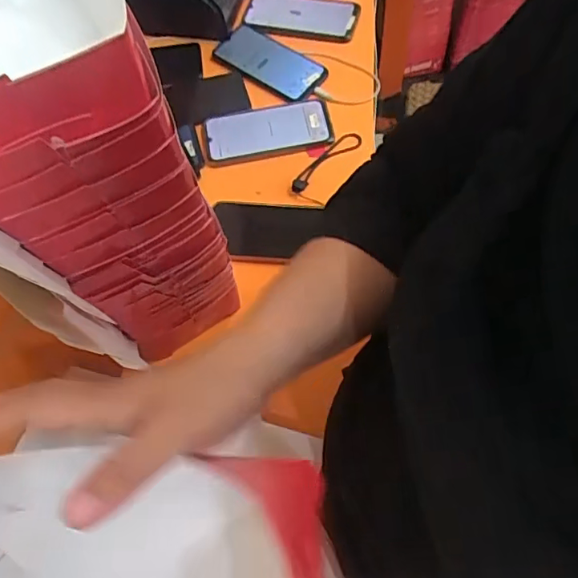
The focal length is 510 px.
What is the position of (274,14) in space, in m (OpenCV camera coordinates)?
(-0.020, -0.404, 0.814)

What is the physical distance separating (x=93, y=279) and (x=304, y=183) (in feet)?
1.137

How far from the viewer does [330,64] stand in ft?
2.515

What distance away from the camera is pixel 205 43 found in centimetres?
79.5

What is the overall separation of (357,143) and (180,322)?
1.146 ft

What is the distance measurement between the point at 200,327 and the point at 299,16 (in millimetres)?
521

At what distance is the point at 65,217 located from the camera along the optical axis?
32.7cm

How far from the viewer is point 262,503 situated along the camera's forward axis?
0.770 feet

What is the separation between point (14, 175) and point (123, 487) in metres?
0.175

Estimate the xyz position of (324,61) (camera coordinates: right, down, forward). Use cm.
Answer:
(5.2, -32.1, 76.9)

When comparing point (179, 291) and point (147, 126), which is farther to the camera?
point (179, 291)

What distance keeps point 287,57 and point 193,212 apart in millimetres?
458

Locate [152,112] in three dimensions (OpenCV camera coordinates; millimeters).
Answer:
(-76, -96, 301)

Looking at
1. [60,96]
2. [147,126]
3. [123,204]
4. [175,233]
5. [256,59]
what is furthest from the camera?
[256,59]

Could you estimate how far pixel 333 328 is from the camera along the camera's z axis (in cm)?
29.5

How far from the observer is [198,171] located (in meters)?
0.696

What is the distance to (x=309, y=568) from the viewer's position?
222mm

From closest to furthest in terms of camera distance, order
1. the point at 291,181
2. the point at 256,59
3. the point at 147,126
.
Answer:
the point at 147,126 < the point at 291,181 < the point at 256,59

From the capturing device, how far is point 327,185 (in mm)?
658

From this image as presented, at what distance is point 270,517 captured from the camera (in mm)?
232

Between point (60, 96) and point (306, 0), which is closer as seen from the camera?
point (60, 96)

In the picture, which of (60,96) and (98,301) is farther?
(98,301)

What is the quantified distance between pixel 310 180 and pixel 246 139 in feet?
0.352
